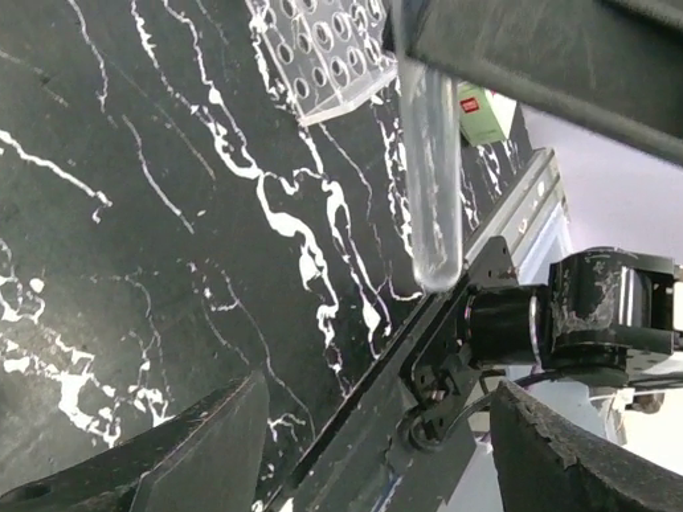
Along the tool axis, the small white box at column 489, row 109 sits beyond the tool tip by 33.6 centimetres.
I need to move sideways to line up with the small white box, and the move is 8.6 centimetres right.
